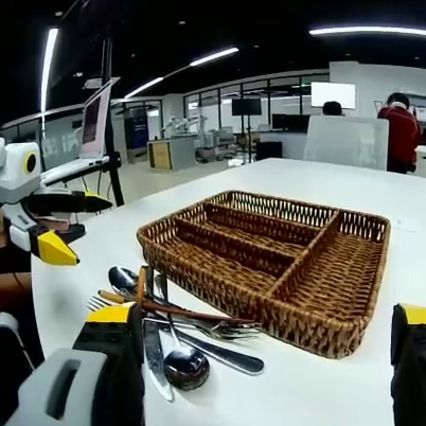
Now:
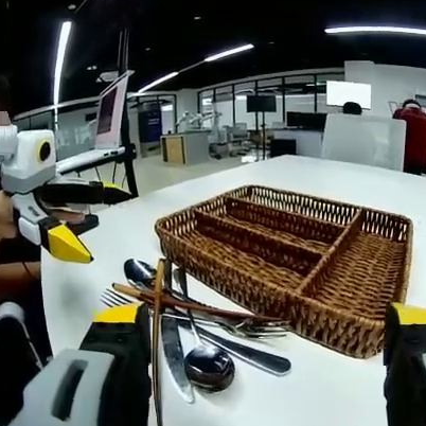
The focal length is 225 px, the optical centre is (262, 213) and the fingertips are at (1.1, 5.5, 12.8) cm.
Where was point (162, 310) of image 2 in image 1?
[144, 314]
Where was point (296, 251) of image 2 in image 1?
[270, 255]
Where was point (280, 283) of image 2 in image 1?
[255, 286]
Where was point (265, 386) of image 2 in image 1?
[239, 385]
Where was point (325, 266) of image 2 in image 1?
[299, 269]
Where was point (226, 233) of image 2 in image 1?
[205, 239]
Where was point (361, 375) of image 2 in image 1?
[335, 375]
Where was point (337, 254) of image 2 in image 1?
[313, 257]
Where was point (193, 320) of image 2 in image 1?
[172, 323]
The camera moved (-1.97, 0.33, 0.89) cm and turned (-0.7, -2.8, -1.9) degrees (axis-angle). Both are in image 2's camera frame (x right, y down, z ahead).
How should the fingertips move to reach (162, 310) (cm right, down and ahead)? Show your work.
Match in image 1: (144, 314)
Lens distortion: too large to triangulate
Estimated depth ≈ 22.1 cm
Right of the camera ≈ -11.3 cm
Down from the camera ≈ 11.1 cm
Offset = (right, down, depth) − fingertips = (-11.3, 11.1, 22.1) − (1.1, 5.5, 12.8) = (-12.4, 5.6, 9.3) cm
Between the fingers? no
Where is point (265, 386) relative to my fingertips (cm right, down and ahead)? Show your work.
Match in image 1: (239, 385)
Lens distortion: too large to triangulate
Estimated depth ≈ 14.6 cm
Right of the camera ≈ 0.3 cm
Down from the camera ≈ 14.4 cm
Offset = (right, down, depth) − fingertips = (0.3, 14.4, 14.6) − (1.1, 5.5, 12.8) = (-0.8, 8.9, 1.8) cm
Between the fingers? no
